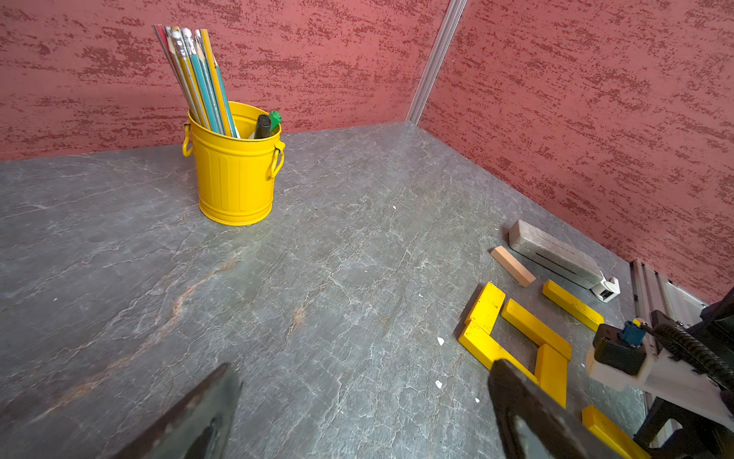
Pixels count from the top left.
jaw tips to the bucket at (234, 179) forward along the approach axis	22.6 centimetres.
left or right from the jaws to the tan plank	Right.
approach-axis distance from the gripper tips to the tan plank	31.4 centimetres.
